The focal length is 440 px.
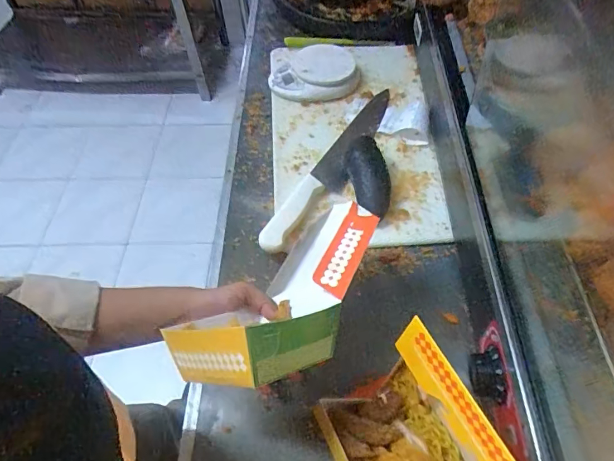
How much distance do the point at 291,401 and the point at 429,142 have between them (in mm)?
421

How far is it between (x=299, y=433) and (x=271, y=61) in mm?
616

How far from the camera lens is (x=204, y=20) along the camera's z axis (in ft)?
7.521

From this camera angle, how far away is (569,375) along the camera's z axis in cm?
36.7

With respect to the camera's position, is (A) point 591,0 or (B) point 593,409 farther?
(A) point 591,0

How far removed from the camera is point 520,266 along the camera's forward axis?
42.6 centimetres

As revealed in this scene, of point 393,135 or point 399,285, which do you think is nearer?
point 399,285

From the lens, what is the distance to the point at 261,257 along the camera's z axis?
0.576 metres

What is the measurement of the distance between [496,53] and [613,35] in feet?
0.560

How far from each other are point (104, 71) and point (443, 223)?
1.865 meters

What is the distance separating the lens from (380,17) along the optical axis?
953mm

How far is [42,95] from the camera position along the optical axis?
2082 millimetres

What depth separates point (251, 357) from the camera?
31.6 cm

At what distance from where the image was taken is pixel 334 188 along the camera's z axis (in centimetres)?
62.9

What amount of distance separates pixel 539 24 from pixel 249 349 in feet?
1.986

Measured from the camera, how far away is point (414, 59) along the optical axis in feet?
2.522

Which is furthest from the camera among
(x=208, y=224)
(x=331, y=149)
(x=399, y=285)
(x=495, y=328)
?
(x=208, y=224)

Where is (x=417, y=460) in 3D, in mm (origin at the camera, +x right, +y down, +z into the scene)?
(101, 208, 399)

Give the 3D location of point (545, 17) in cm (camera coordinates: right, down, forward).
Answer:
(33.9, -30.5, 59.6)

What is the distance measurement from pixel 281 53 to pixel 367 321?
513 mm

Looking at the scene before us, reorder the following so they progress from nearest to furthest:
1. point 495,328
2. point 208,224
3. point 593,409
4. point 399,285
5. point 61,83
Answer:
point 593,409, point 495,328, point 399,285, point 208,224, point 61,83

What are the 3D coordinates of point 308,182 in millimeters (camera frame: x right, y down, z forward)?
(3, -69, 624)

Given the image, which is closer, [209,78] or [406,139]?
[406,139]
